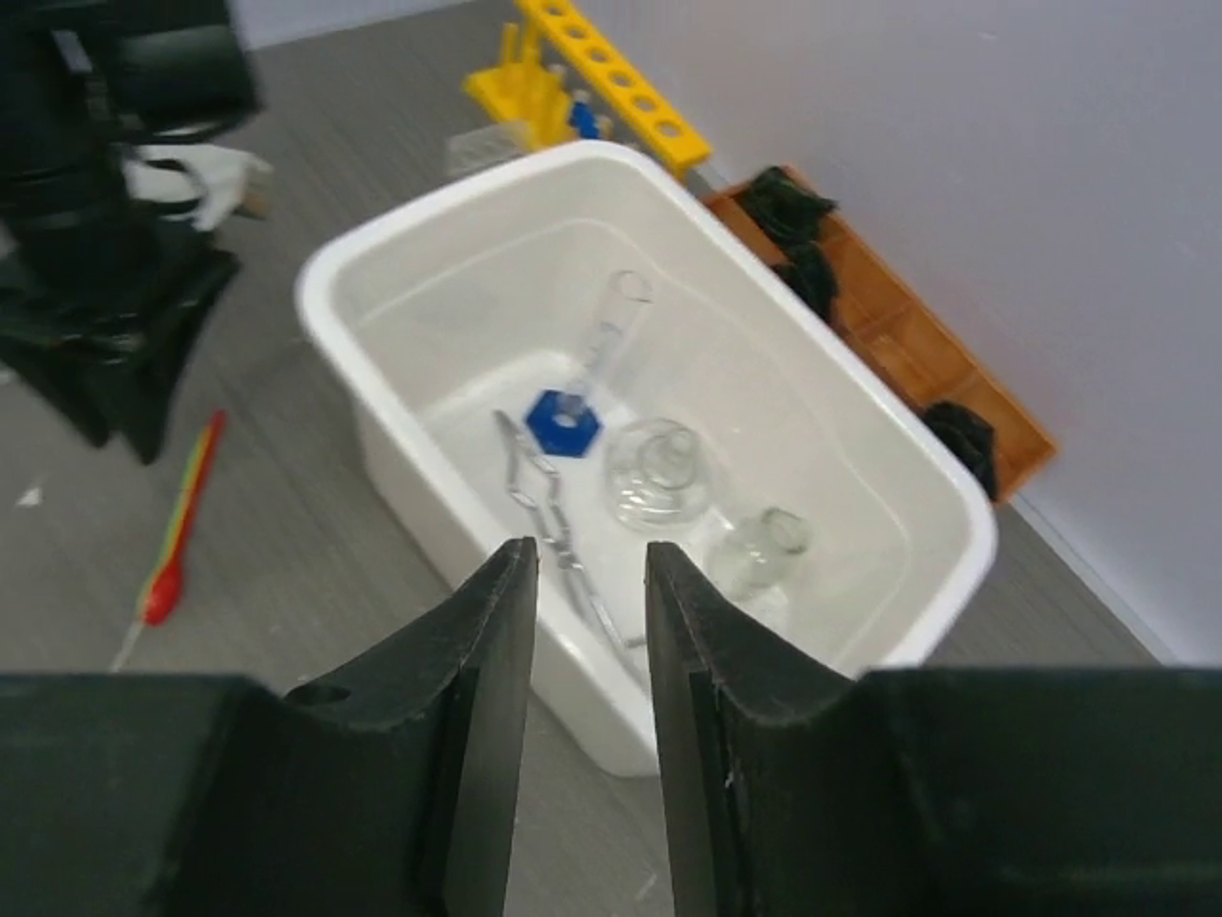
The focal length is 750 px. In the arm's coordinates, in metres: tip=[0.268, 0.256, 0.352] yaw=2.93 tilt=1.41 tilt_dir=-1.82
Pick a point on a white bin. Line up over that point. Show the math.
White bin: pixel (451, 306)
Spot straight below the gripper: (445, 785)
Error right in the picture ≈ -0.033 m
Error up in the picture ≈ 0.257 m
Picture right, in the arm's axes = (cos(yaw), sin(yaw)) = (cos(2.93), sin(2.93)) = (-0.978, 0.210)
Picture up, in the arm's axes = (-sin(yaw), cos(yaw)) = (-0.210, -0.978)
Move = error right · picture right + error up · picture up = -0.033 · (-0.978, 0.210) + 0.257 · (-0.210, -0.978) = (-0.022, -0.258) m
Target = tip + move = (0.268, 0.256) + (-0.022, -0.258) = (0.246, -0.002) m
Distance to move = √((-0.022)² + (-0.258)²) = 0.259 m
Lined up to begin with (within 0.02 m)? 0.259 ≥ 0.02, so no
